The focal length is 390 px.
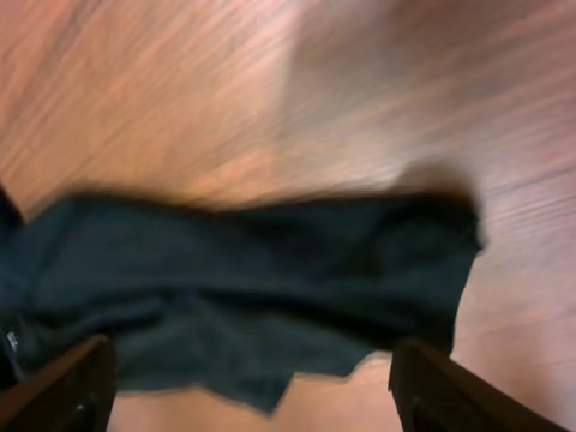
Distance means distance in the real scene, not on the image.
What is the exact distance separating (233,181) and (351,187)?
7.0 centimetres

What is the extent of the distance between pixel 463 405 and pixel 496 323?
221mm

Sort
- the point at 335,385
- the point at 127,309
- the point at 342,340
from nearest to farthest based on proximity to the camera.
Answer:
the point at 342,340 → the point at 127,309 → the point at 335,385

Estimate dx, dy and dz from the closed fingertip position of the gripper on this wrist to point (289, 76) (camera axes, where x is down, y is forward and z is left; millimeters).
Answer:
(-103, 98, -9)

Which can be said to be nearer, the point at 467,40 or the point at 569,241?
the point at 467,40

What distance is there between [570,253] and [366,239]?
4.17 inches

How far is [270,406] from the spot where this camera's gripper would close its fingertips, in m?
0.29

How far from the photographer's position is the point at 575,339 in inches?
10.04

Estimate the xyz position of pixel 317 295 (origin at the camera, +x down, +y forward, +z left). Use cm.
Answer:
(5.3, 26.0, -1.9)

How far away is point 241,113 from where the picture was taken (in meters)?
0.21

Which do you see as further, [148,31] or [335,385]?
[335,385]

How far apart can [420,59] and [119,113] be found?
16.5 cm

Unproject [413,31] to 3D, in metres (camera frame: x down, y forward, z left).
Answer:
(-0.080, 0.173, -0.054)

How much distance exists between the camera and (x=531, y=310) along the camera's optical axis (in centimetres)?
24.8

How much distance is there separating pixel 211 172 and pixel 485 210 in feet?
0.50

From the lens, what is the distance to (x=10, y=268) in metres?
0.29

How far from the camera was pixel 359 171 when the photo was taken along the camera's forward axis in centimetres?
21.5

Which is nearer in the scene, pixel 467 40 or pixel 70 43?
pixel 467 40

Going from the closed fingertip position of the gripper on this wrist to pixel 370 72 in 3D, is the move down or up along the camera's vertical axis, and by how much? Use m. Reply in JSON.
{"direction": "up", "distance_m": 0.101}

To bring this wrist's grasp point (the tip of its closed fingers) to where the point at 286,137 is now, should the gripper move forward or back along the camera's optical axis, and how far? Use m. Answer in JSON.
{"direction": "forward", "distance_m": 0.118}

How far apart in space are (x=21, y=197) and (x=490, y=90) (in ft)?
1.03

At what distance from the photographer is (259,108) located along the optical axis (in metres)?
0.21

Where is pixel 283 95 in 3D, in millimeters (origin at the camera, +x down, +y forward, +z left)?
(-62, 199, 2)

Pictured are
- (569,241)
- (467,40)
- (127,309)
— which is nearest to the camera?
(467,40)

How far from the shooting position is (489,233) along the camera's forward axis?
0.731 ft

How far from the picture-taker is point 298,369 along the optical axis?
30.8 cm

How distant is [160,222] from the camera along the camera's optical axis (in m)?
0.25
